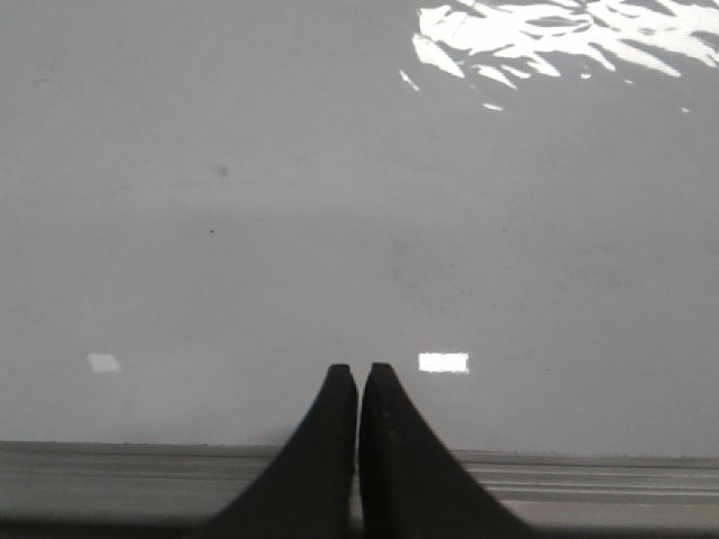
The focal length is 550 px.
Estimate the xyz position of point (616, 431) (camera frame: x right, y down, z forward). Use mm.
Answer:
(68, 49, 148)

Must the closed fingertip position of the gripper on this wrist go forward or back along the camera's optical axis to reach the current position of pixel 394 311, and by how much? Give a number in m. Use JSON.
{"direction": "forward", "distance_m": 0.038}

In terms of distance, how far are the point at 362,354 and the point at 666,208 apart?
0.096 meters

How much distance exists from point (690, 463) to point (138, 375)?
5.94 inches

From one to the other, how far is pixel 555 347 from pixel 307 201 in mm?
81

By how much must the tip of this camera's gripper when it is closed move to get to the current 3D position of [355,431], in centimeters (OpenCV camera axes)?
(0.0, -0.2, -2.4)

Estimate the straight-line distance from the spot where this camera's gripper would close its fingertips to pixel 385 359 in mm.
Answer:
38

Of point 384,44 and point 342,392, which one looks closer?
point 342,392

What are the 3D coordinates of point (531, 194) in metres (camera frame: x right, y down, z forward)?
(0.050, -0.015, 0.160)

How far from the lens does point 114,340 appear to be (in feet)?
0.519

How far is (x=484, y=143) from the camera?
0.164 meters

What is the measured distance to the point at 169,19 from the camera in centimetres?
16.4

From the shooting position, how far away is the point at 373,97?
0.165 m

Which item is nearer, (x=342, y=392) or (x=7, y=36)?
(x=342, y=392)

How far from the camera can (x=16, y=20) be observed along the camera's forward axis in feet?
0.548

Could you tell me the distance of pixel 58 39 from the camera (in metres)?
0.166

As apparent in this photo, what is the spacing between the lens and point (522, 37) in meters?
0.169

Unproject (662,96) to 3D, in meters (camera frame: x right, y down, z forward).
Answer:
(0.089, -0.045, 0.165)

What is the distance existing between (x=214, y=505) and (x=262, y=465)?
14 mm

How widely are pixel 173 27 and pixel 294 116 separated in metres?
0.044

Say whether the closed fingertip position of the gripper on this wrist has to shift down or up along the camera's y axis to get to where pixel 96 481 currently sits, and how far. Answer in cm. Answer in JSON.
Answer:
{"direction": "down", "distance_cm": 2.6}

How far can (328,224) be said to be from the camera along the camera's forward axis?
160 mm

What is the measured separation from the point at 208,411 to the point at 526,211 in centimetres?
10.6

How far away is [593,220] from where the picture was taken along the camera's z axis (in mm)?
158
